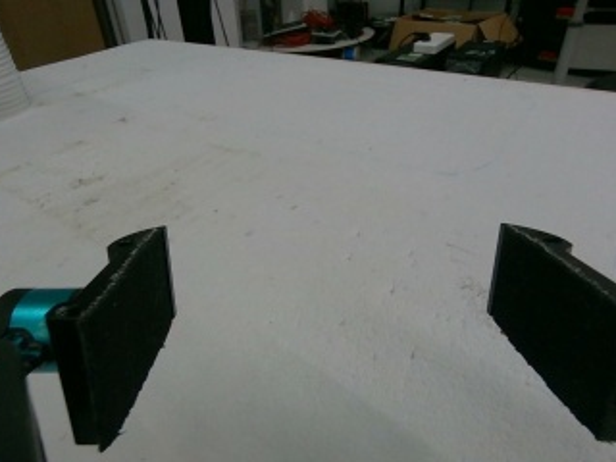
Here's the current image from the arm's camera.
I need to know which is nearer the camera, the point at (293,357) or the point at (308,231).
Going with the point at (293,357).
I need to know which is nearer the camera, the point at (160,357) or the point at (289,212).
Going with the point at (160,357).
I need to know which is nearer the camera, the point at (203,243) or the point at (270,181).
Going with the point at (203,243).
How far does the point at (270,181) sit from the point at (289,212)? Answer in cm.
Around 3.8 centimetres.
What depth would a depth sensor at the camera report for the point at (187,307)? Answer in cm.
I'd say 17.6 centimetres.
